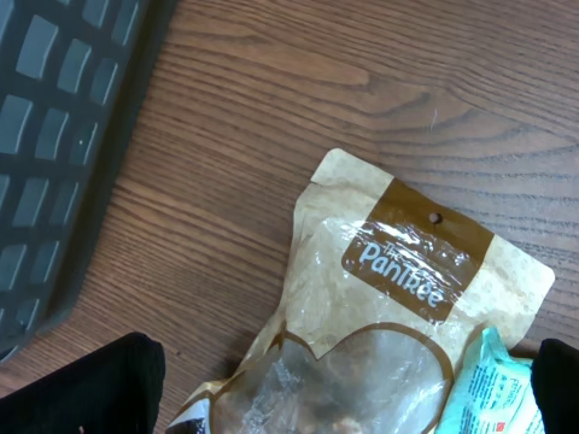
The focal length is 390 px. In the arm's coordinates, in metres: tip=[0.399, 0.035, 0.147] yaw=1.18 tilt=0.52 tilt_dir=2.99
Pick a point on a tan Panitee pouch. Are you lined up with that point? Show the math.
Tan Panitee pouch: at (405, 277)
Where the gripper would land: (372, 287)
Offset right in the picture ~ 0.018 m
Offset up in the picture ~ 0.005 m
Picture right, in the arm's axes = (cos(yaw), sin(yaw)) = (cos(1.18), sin(1.18)) = (0.381, 0.925)
Picture up, in the arm's axes = (-sin(yaw), cos(yaw)) = (-0.925, 0.381)
Move = offset right * picture right + offset up * picture up = 0.018 * (0.381, 0.925) + 0.005 * (-0.925, 0.381) = (0.002, 0.019) m
Target = tip + move = (0.399, 0.035) + (0.002, 0.019) = (0.401, 0.054) m
Distance to move = sqrt(0.002**2 + 0.019**2) = 0.019 m
Lined up (within 0.02 m)? 0.019 < 0.02, so yes
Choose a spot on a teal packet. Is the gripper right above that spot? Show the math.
Teal packet: at (491, 403)
Where the gripper would land: (372, 287)
Offset right in the picture ~ 0.063 m
Offset up in the picture ~ -0.058 m
Picture right, in the arm's axes = (cos(yaw), sin(yaw)) = (cos(1.18), sin(1.18)) = (0.381, 0.925)
Picture up, in the arm's axes = (-sin(yaw), cos(yaw)) = (-0.925, 0.381)
Move = offset right * picture right + offset up * picture up = 0.063 * (0.381, 0.925) + (-0.058) * (-0.925, 0.381) = (0.078, 0.036) m
Target = tip + move = (0.399, 0.035) + (0.078, 0.036) = (0.477, 0.071) m
Distance to move = sqrt(0.078**2 + 0.036**2) = 0.086 m
Lined up (within 0.02 m)? 0.086 >= 0.02, so no
